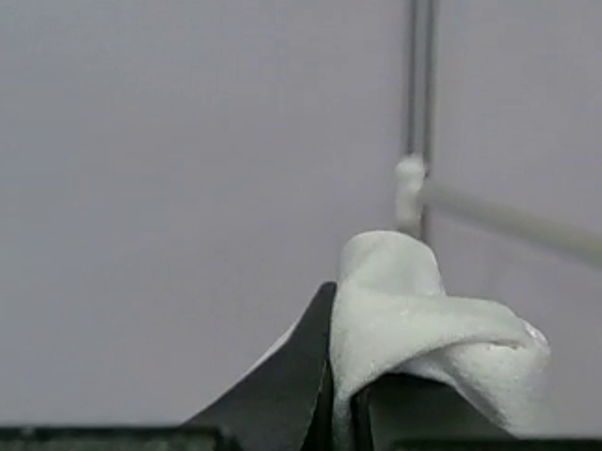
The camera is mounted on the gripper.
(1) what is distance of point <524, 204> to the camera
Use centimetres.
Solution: 85.1
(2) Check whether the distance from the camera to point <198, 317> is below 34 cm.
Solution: No
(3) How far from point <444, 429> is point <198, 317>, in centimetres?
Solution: 73.9
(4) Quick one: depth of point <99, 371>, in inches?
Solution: 29.2
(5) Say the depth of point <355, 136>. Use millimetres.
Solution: 875
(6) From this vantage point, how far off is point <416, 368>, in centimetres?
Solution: 9.6
